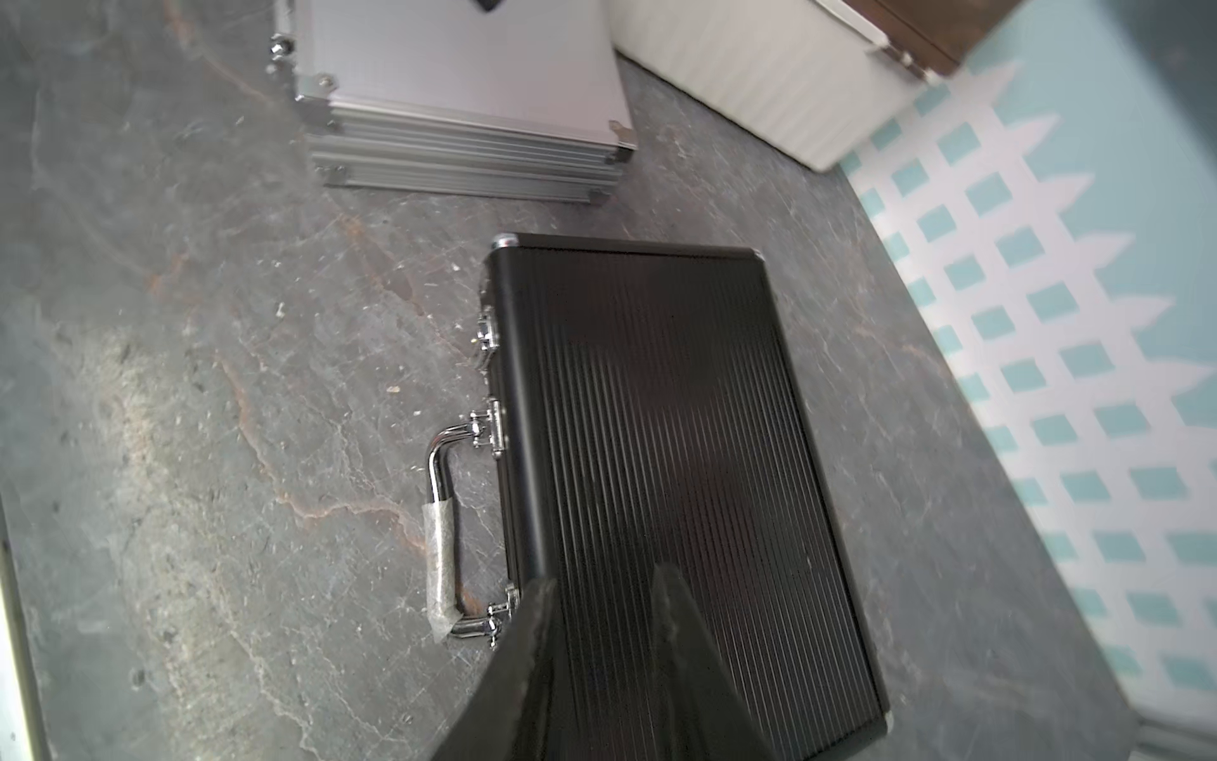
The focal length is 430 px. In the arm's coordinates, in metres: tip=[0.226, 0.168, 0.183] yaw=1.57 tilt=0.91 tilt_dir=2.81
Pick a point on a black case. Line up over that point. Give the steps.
Black case: pixel (661, 463)
Spot straight below the gripper: (484, 574)
Gap right in the picture ≈ 0.081 m
Gap up in the picture ≈ 0.055 m
Picture right, in the arm's axes = (cos(yaw), sin(yaw)) = (cos(1.57), sin(1.57)) = (0.001, 1.000)
Picture up, in the arm's axes = (-sin(yaw), cos(yaw)) = (-1.000, 0.001)
Move = gap right * picture right + gap up * picture up = 0.081 * (0.001, 1.000) + 0.055 * (-1.000, 0.001) = (-0.055, 0.081) m
Goal = tip + move = (0.226, 0.168) + (-0.055, 0.081) = (0.171, 0.249) m
Distance to move = sqrt((-0.055)^2 + 0.081^2) = 0.098 m
Lined up already (within 0.02 m)? 0.098 >= 0.02, so no
